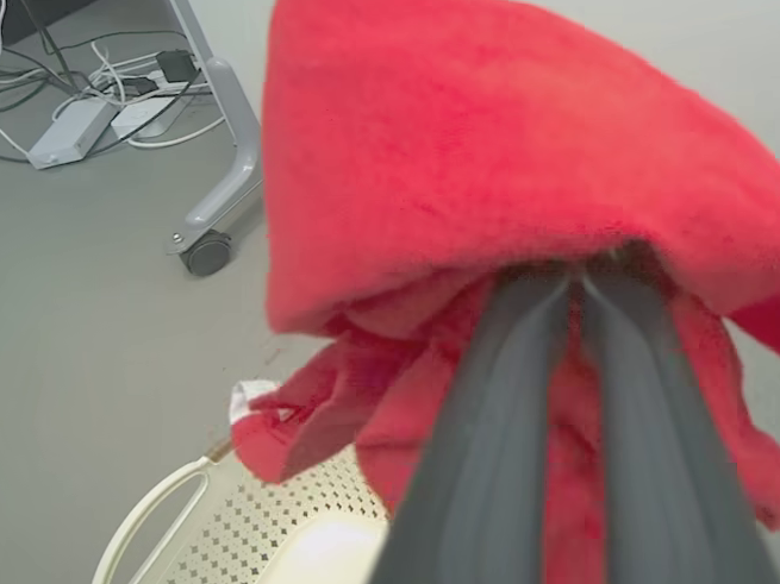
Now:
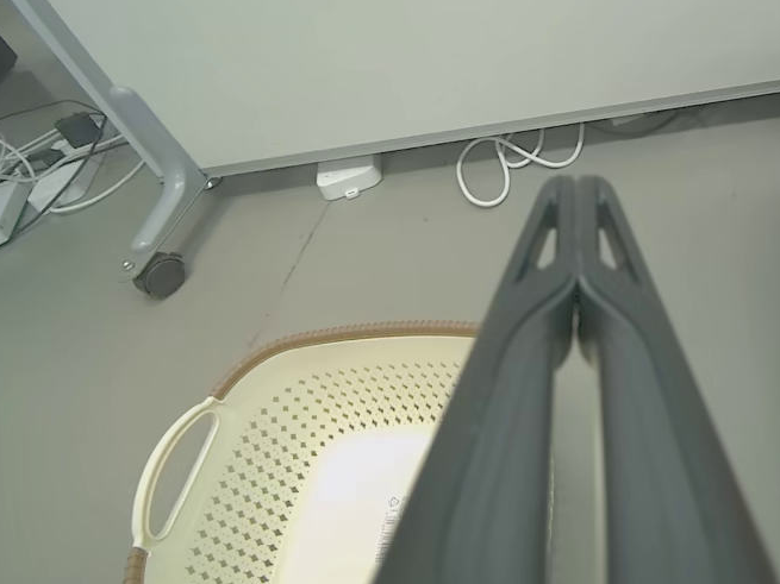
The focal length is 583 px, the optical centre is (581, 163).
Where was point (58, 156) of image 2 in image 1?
[151, 87]
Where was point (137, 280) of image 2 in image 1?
[183, 254]
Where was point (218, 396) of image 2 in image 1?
[213, 457]
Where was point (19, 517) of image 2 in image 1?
[1, 471]
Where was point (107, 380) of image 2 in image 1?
[124, 348]
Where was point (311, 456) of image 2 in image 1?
[289, 527]
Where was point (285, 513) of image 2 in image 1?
out of view
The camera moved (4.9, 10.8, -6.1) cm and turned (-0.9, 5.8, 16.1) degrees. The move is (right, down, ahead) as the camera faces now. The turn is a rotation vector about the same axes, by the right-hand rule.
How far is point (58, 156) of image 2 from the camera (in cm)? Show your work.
Same point in image 1: (151, 87)
Lens distortion: too large to triangulate
Depth by eye ≈ 115.0 cm
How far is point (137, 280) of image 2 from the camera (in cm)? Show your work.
Same point in image 1: (183, 254)
Lens distortion: too large to triangulate
Depth by eye ≈ 78.6 cm
